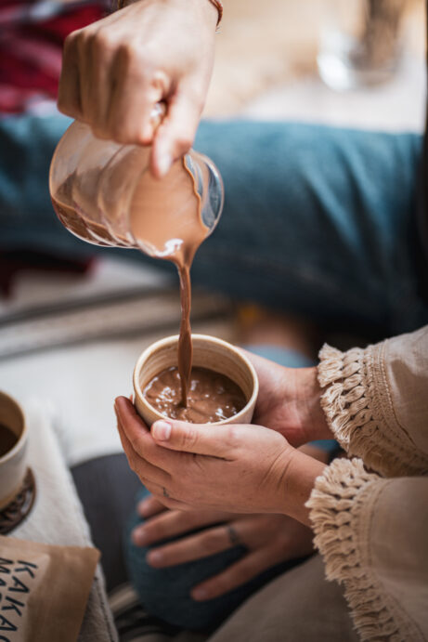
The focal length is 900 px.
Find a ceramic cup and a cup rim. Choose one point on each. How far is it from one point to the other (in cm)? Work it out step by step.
Ceramic cup: pixel (201, 359), depth ≈ 70.6 cm
Cup rim: pixel (210, 340), depth ≈ 69.2 cm
Offset in the image plane ≈ 1.6 cm
Depth offset = 70.6 − 69.2 = 1.4 cm
Total distance = √(offset in the image plane² + depth offset²) = √(1.6² + 1.4²) = 2.1 cm
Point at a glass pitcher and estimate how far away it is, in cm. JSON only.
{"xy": [127, 191], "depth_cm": 57.5}
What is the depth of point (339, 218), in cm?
90.4
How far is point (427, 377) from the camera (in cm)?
64.2
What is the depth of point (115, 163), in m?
0.58
